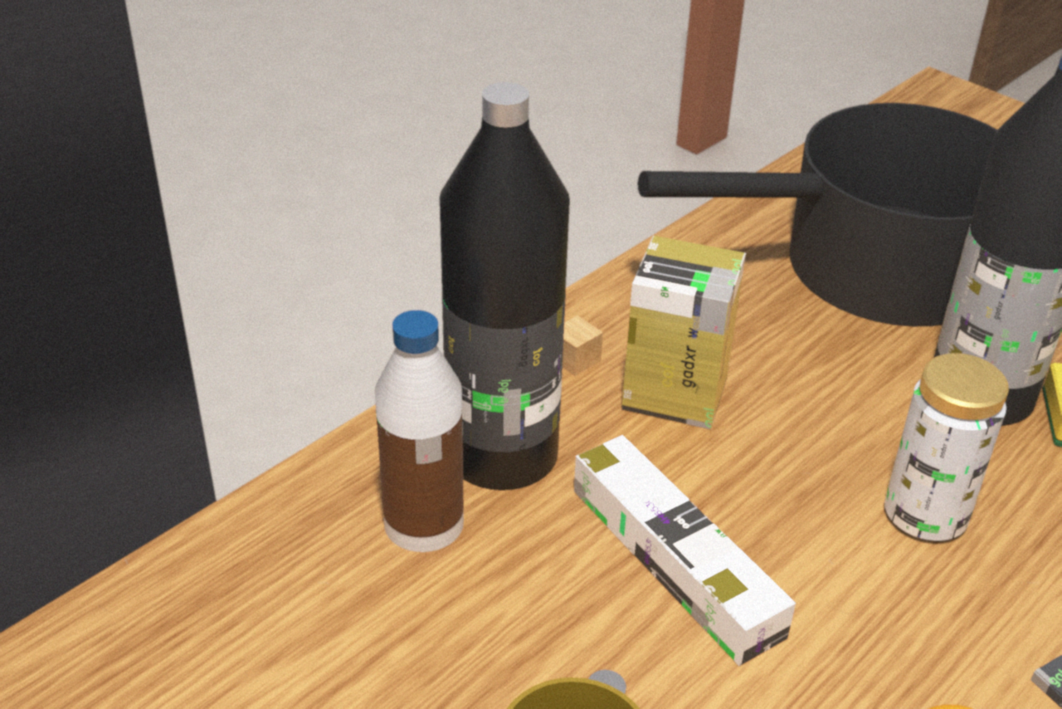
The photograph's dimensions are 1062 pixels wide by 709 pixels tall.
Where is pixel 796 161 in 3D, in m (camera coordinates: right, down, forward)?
(0.278, -0.202, 1.392)

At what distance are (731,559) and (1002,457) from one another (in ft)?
0.921

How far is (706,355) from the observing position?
1021 millimetres

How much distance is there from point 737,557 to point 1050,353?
1.084 ft

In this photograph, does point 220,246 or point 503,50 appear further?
point 503,50

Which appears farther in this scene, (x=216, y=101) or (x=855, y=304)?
(x=216, y=101)

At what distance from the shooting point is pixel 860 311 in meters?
1.181

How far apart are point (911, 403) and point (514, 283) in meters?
0.294

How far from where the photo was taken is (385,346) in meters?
2.355

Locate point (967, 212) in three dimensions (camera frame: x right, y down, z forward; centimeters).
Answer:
(42.0, -13.6, 127.8)

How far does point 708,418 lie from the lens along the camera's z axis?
3.474 feet

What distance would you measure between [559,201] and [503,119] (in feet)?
0.231

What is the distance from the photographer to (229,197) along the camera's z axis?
2721 mm

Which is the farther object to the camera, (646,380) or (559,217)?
(646,380)

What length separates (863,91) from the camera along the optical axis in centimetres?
313.0

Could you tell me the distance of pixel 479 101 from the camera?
305.4 centimetres

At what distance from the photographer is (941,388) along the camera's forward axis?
902 millimetres
